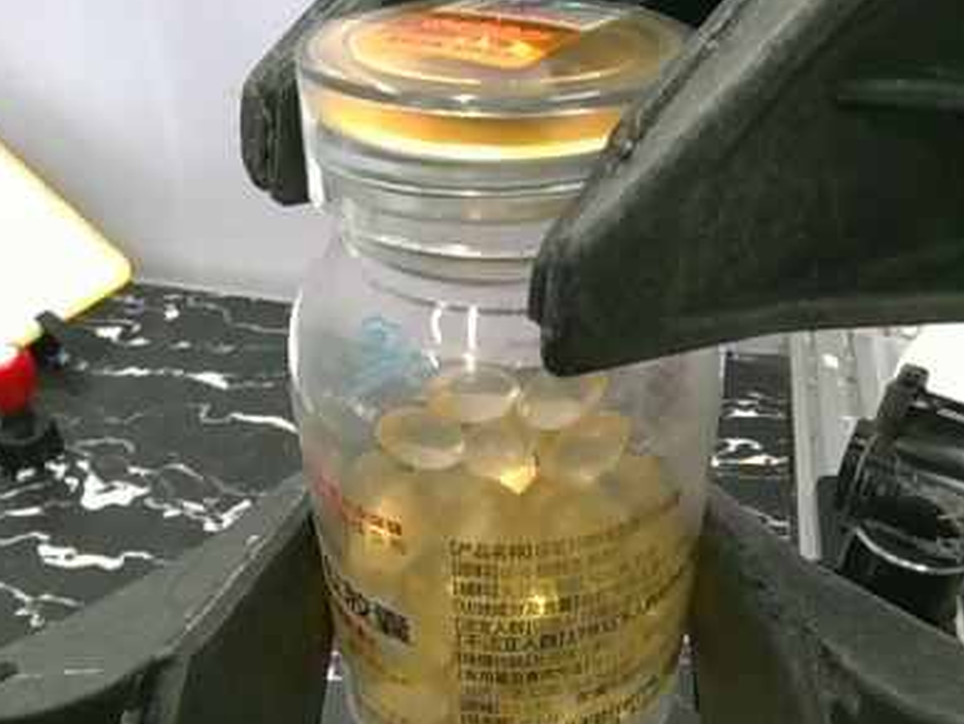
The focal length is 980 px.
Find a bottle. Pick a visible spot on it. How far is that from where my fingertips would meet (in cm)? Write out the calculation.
Where the fingertips would meet: at (510, 506), depth ≈ 14.9 cm
Bottle: at (509, 507), depth ≈ 9.9 cm
Ahead = object depth - fingertip depth = 9.9 - 14.9 = -5.0 cm
Right of the fingertips ≈ 0.1 cm
Down from the fingertips ≈ -0.6 cm
Distance = sqrt(ahead^2 + right^2 + down^2) = sqrt((-5.0)^2 + 0.1^2 + (-0.6)^2) = 5.0 cm
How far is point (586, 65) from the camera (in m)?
0.09
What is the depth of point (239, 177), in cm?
78.3
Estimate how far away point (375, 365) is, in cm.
9.7
